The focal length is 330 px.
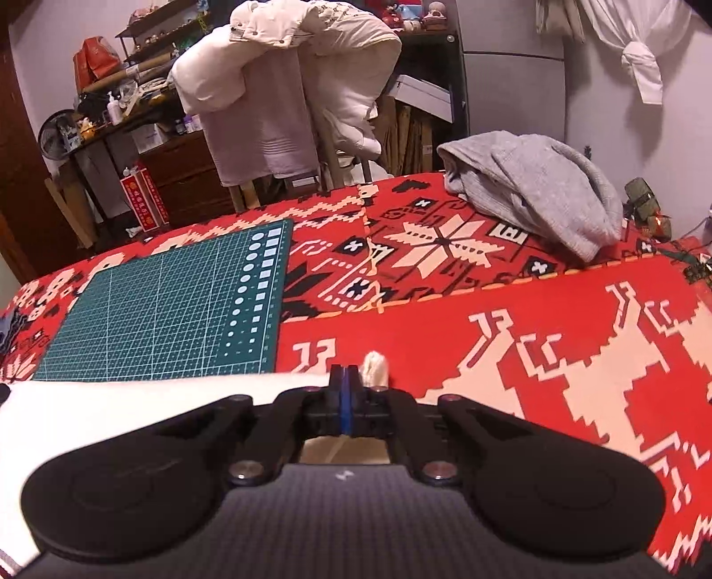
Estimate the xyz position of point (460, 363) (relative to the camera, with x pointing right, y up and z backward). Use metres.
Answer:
(0.066, -0.040, -0.175)

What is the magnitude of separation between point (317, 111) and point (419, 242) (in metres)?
0.591

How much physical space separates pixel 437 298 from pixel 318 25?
0.649 meters

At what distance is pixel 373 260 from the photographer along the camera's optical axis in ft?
0.870

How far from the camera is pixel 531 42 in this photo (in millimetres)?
891

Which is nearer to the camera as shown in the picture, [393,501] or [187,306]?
[393,501]

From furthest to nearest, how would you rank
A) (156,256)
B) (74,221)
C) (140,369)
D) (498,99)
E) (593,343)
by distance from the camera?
(74,221) > (498,99) > (156,256) > (140,369) > (593,343)

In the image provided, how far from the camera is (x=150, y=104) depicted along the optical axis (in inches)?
48.00

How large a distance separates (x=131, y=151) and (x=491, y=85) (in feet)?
6.946

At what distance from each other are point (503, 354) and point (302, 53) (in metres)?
0.740

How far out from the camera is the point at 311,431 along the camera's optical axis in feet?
0.300

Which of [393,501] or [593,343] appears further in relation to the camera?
[593,343]

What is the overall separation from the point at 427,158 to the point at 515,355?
1.427 meters

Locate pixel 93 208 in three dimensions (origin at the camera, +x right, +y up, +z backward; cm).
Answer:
(-192.4, 64.7, -195.2)

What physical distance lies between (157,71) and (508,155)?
6.135 feet

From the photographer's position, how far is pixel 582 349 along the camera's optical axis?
158mm

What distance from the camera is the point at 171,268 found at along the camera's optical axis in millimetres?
328

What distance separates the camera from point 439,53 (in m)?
1.097

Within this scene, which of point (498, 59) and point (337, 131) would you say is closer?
point (337, 131)

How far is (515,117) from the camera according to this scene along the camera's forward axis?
3.717 ft

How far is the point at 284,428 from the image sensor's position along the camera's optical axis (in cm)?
7.4

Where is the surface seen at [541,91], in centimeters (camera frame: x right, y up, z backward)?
(85.4, 86.4, -103.5)

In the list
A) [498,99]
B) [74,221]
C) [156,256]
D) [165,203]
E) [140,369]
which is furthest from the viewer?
[74,221]
